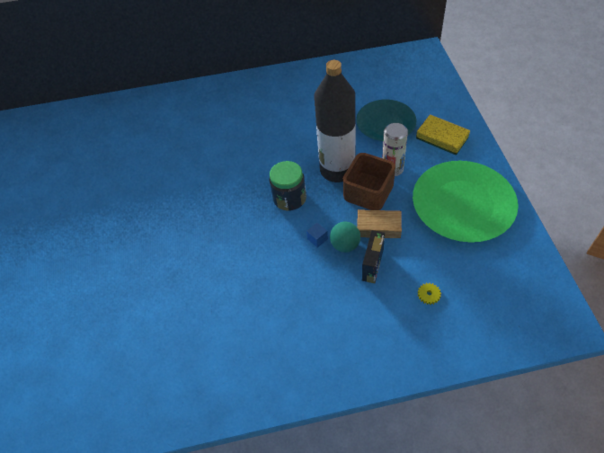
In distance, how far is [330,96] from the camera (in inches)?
42.29

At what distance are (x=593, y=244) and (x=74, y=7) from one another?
1.992 m

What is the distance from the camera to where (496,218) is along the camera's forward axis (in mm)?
1164

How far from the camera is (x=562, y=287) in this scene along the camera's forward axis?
1.063 metres

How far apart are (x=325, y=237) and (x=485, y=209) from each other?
1.228ft

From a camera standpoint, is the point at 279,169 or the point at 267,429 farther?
the point at 279,169

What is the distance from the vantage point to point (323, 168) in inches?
49.55

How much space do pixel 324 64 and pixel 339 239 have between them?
0.659m

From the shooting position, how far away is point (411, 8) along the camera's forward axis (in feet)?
4.856

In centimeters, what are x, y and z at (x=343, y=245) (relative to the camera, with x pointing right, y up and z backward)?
(8.9, -4.1, -111.2)

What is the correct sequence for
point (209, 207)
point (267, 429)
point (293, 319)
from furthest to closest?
point (209, 207) > point (293, 319) > point (267, 429)

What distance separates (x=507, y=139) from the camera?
253.9 centimetres

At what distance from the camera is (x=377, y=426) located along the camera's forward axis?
1816 millimetres

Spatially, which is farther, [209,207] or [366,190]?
[209,207]

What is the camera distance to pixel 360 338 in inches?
40.83

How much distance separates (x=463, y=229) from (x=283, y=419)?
1.830 ft

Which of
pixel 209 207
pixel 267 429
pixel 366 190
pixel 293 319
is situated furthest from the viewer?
pixel 209 207

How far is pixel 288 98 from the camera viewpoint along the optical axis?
4.796 ft

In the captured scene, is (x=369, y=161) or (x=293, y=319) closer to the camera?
(x=293, y=319)

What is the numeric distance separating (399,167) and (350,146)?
0.464 feet

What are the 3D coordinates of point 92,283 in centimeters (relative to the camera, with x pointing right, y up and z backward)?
(-45.3, -12.3, -116.3)

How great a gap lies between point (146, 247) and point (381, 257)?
527 millimetres

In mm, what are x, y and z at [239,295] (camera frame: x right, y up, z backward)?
(-131, -145, -1116)
